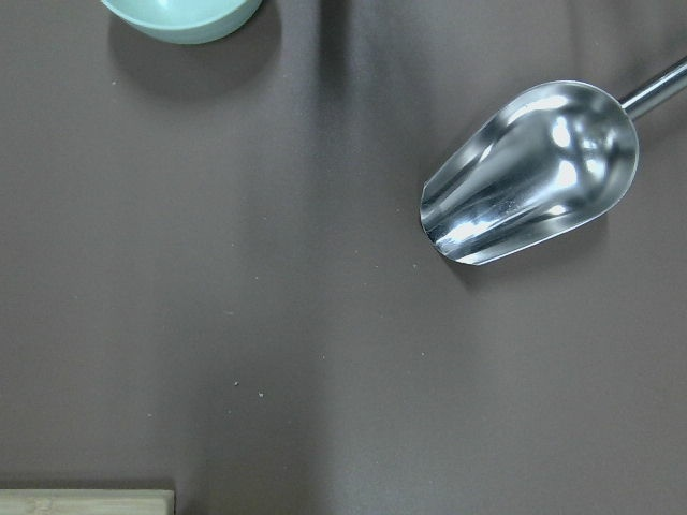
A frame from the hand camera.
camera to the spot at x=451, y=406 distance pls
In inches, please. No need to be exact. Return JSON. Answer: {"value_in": 14}
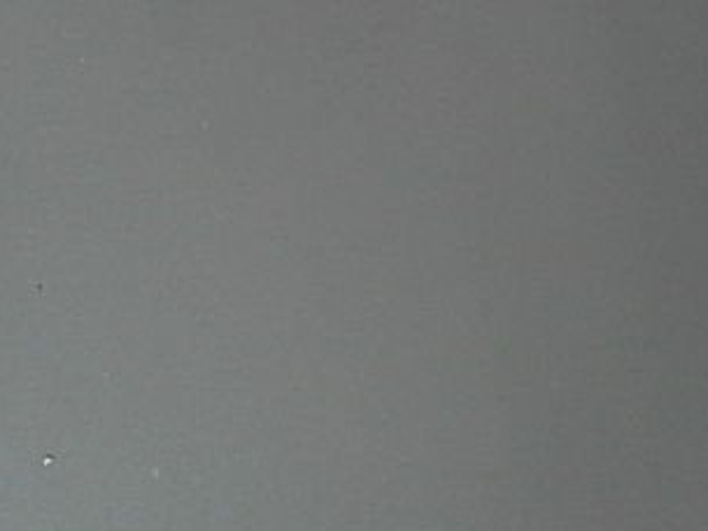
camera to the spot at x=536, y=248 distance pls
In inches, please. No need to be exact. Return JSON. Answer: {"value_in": 15}
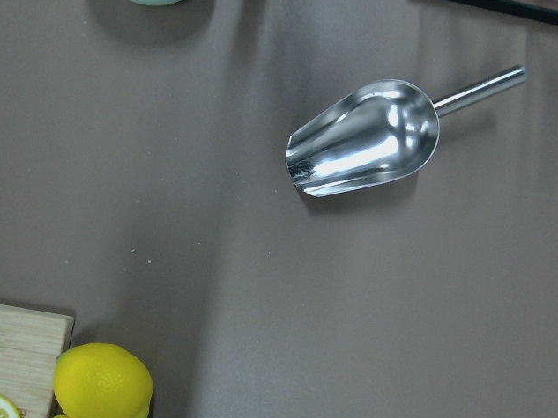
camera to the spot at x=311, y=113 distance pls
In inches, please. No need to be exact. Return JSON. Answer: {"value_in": 17}
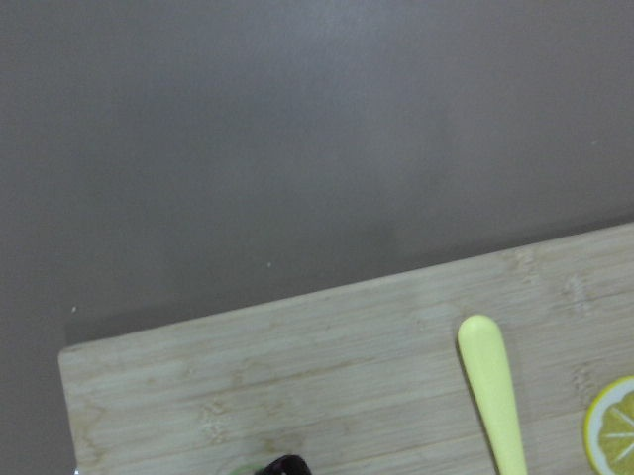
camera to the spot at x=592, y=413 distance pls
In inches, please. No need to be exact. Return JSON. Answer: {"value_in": 9}
